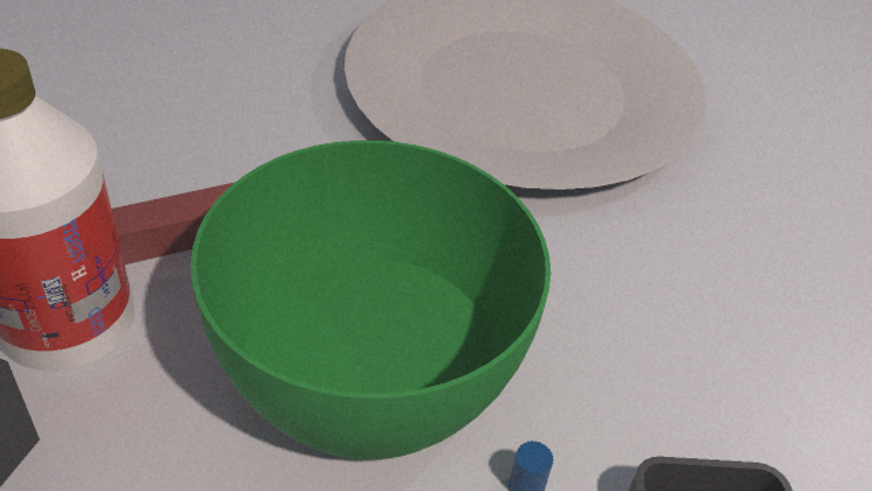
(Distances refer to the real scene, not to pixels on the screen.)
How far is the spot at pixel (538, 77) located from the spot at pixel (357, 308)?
0.25m.
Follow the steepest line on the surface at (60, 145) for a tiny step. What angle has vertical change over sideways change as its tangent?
56 deg.
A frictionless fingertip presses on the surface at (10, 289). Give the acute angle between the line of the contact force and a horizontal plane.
0 deg.
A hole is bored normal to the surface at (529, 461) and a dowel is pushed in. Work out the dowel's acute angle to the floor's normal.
1 deg.
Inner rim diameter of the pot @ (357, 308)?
0.15m.
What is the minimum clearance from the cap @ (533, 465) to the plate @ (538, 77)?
0.17m.
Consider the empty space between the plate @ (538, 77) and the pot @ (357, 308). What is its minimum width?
0.06m.
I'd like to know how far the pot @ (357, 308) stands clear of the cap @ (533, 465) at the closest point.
0.02m.
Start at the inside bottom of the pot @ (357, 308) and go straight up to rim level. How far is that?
0.07m.
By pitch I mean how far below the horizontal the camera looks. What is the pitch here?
45 deg.
